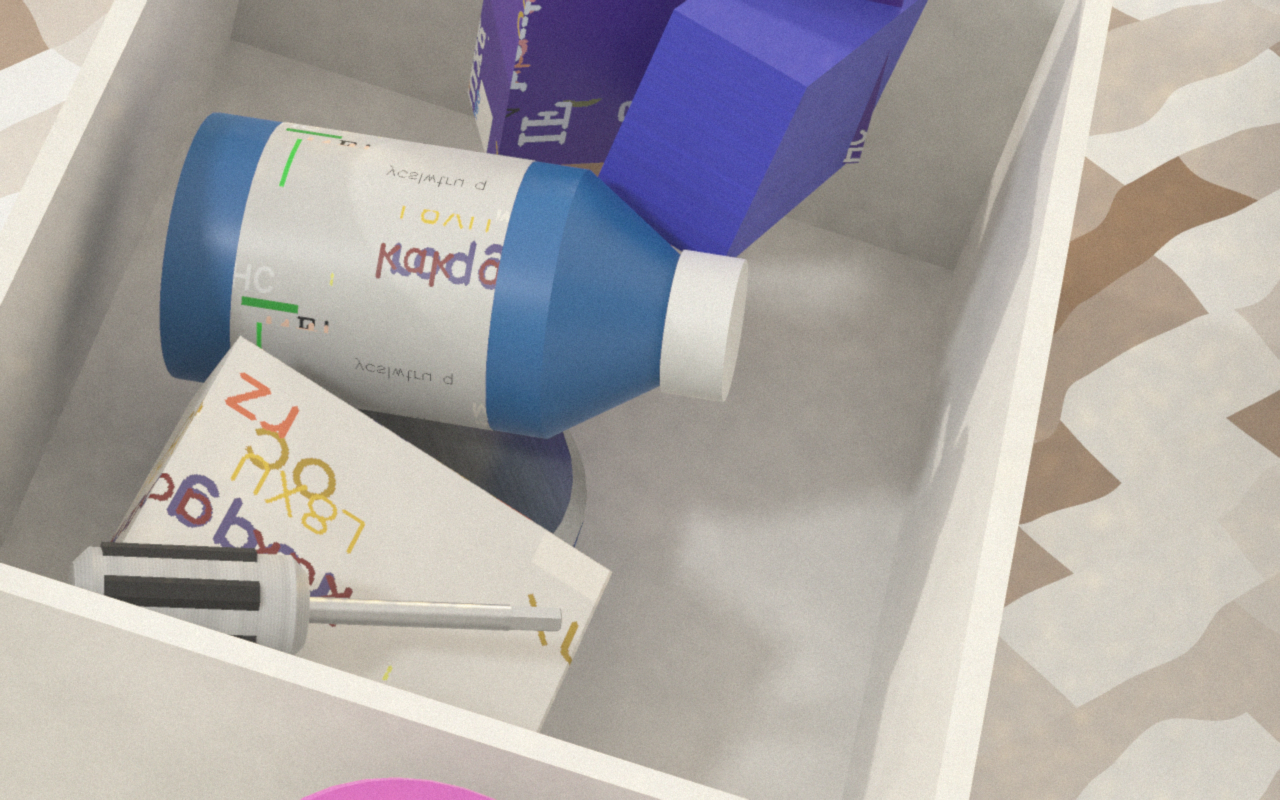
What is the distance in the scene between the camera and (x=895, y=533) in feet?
2.965

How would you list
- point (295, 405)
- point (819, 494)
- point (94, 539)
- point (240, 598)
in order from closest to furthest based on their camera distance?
point (240, 598) → point (295, 405) → point (94, 539) → point (819, 494)

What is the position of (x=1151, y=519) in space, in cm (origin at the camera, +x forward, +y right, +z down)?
(93.2, 12.2, 2.8)

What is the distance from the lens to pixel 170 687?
2.242 ft

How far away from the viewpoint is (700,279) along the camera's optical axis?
2.634ft

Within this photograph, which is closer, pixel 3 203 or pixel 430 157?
pixel 430 157

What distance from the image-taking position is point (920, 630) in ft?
2.617

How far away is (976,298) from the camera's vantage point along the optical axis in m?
0.896

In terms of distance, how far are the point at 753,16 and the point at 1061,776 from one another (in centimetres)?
18.4

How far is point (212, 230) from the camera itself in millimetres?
798

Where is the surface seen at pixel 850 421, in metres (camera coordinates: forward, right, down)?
(0.926, 0.050, 0.005)

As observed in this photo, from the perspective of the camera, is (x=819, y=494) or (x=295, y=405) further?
(x=819, y=494)

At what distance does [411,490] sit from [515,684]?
45 mm

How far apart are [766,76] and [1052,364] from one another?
18.1 centimetres

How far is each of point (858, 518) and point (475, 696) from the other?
6.43 inches

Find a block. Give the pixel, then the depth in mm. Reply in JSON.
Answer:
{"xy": [749, 112], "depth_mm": 812}

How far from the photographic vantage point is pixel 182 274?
799 mm

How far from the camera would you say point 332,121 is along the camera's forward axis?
956 millimetres
